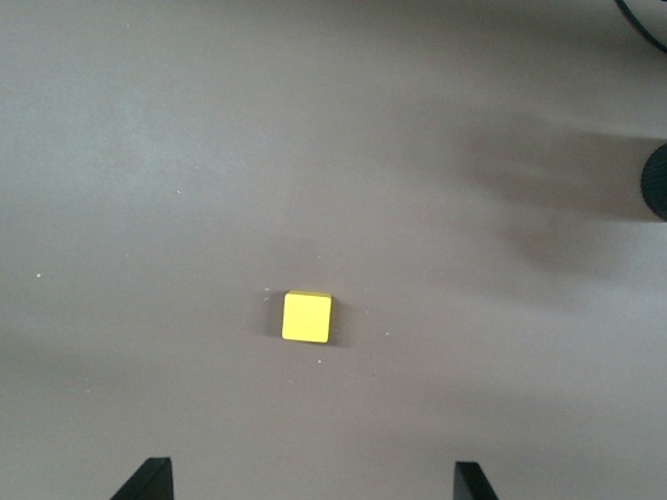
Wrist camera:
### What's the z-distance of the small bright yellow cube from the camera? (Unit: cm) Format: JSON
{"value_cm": 51.6}

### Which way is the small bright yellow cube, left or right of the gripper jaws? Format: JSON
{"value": "left"}

